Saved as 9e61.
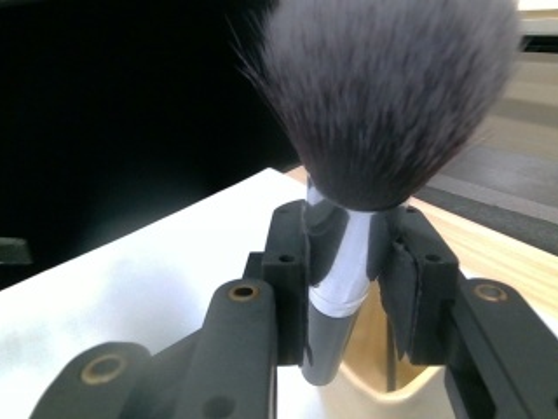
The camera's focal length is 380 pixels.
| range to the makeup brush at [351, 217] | 7.9 centimeters |
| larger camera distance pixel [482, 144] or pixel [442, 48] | pixel [482, 144] |
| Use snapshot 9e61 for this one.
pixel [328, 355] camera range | 12.9 centimeters |
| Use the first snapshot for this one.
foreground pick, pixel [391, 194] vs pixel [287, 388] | pixel [391, 194] |
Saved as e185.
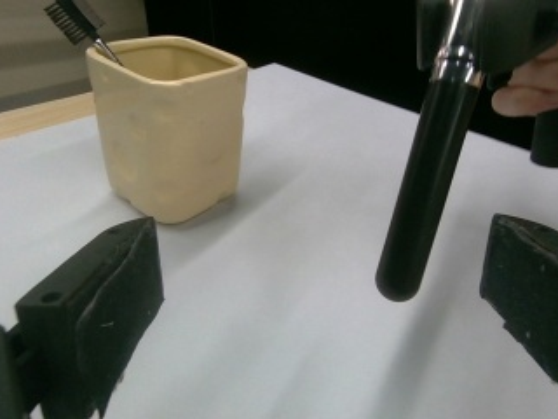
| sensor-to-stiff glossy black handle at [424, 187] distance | 12.9 centimeters |
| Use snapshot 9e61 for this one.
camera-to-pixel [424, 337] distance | 7.6 centimeters |
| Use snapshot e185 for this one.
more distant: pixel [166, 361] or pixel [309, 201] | pixel [309, 201] |
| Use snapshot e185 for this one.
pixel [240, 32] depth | 120.8 centimeters |
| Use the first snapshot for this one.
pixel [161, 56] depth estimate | 98.7 centimeters |
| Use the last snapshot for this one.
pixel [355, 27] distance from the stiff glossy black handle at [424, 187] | 89.2 centimeters |
